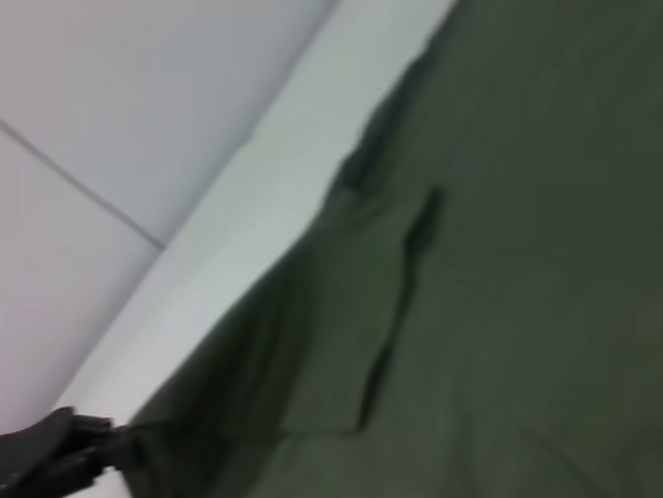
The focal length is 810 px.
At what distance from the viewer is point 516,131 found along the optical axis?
1.661 feet

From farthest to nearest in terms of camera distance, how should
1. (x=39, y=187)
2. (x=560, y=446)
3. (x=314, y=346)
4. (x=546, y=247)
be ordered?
(x=39, y=187) → (x=314, y=346) → (x=546, y=247) → (x=560, y=446)

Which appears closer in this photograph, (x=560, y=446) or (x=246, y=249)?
(x=560, y=446)

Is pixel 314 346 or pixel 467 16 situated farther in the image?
pixel 467 16

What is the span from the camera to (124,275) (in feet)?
3.058

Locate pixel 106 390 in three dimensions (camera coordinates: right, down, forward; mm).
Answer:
(-213, 134, 785)

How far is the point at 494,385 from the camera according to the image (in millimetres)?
379

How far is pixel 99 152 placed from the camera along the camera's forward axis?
0.911 m

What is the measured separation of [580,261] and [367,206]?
0.751 feet

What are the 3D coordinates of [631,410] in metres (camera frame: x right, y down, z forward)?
(0.116, 0.063, 0.312)

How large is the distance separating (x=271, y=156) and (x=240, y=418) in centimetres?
38.3

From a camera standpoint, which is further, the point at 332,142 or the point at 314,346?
the point at 332,142

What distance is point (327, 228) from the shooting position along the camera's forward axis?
2.008ft

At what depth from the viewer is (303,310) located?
1.840 feet

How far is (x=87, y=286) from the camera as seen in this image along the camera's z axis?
91.2 cm

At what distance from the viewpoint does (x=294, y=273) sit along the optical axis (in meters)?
0.601

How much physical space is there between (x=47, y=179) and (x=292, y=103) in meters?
0.276

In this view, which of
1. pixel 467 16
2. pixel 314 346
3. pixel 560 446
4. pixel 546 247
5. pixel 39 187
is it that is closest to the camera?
pixel 560 446

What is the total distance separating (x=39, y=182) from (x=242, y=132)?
242mm

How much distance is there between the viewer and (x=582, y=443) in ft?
1.051

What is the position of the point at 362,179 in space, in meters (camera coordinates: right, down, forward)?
(0.024, -0.054, 0.631)

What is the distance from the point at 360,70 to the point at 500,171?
35.7 cm

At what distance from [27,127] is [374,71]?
37.5 centimetres
